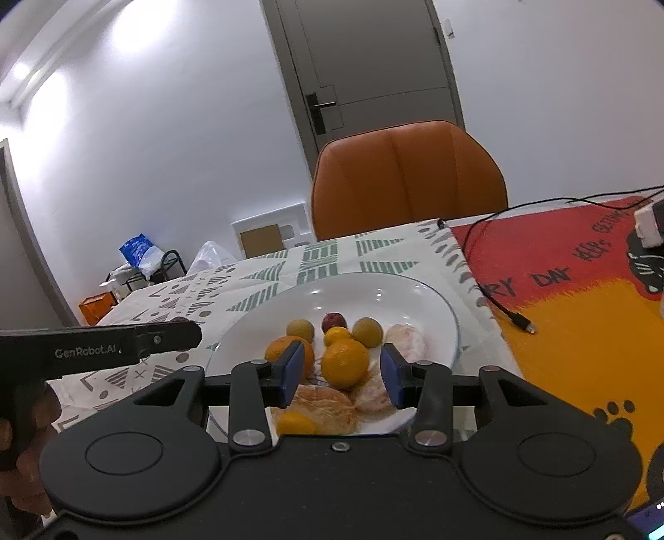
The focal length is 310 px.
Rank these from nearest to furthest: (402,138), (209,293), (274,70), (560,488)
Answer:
1. (560,488)
2. (209,293)
3. (402,138)
4. (274,70)

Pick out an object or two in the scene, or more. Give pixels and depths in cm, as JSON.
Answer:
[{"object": "plate", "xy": [439, 327], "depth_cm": 22.6}]

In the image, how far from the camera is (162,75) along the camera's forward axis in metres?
1.344

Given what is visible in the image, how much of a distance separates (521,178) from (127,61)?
2.333 metres

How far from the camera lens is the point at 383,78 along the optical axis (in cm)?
138.7

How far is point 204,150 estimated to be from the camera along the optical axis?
158.2 centimetres

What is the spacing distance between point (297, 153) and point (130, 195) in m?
1.197

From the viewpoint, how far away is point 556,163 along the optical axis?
77.5 cm

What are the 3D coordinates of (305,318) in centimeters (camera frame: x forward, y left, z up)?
(31.1, 3.6, -4.4)

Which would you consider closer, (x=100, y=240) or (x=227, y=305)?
(x=227, y=305)

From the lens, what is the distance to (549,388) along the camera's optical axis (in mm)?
179

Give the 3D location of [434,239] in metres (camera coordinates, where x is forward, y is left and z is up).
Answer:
(0.411, -0.129, 0.048)

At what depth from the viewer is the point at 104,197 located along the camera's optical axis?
5.560 feet

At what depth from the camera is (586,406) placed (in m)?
0.152

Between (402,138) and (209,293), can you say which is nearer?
(209,293)

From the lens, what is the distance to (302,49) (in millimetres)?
1320

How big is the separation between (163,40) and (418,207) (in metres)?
1.842

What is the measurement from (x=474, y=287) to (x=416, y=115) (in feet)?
4.925
